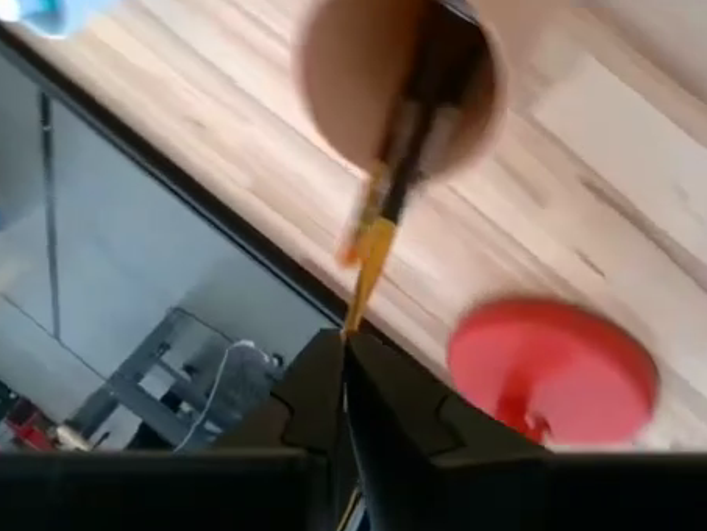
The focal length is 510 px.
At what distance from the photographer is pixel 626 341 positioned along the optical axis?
357 mm

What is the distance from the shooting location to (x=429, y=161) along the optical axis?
0.620 ft

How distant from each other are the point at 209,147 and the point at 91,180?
2.126 metres

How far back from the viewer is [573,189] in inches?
12.18

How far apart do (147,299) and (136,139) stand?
252.5 centimetres

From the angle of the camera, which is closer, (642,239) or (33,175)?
(642,239)

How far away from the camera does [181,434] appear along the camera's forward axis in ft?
7.823

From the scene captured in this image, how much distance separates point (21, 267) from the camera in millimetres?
3476

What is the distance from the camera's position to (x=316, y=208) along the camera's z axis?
0.421 metres

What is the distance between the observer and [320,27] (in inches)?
6.97

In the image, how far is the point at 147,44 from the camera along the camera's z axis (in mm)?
384

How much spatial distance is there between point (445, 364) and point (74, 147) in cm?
219.9

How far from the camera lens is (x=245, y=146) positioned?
41.0cm

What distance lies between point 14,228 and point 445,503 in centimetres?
371.7

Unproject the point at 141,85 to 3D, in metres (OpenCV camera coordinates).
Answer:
(-0.183, -0.156, 0.419)

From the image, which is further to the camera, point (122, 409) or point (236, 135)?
point (122, 409)

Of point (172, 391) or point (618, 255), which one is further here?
point (172, 391)

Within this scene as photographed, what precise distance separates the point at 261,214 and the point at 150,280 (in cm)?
237.1

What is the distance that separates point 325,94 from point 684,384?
0.327 metres

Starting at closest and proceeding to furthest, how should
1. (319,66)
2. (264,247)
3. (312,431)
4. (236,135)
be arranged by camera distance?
(312,431) → (319,66) → (236,135) → (264,247)

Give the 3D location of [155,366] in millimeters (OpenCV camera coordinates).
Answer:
(-1105, 561, 2707)

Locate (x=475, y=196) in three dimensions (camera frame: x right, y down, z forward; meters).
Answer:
(0.079, -0.046, 0.342)

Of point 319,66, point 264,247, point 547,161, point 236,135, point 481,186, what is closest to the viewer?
point 319,66
